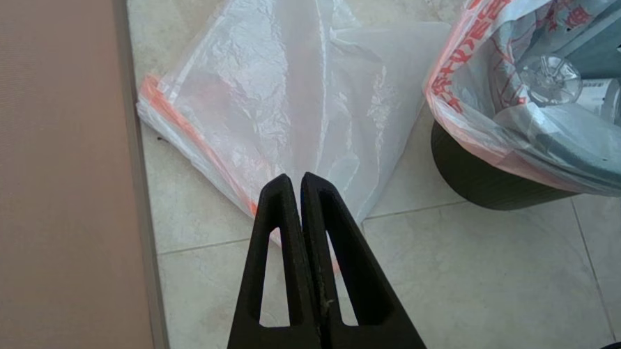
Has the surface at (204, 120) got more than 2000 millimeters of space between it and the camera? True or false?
false
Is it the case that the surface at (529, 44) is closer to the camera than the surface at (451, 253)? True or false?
true
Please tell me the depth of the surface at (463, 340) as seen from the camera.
636 millimeters
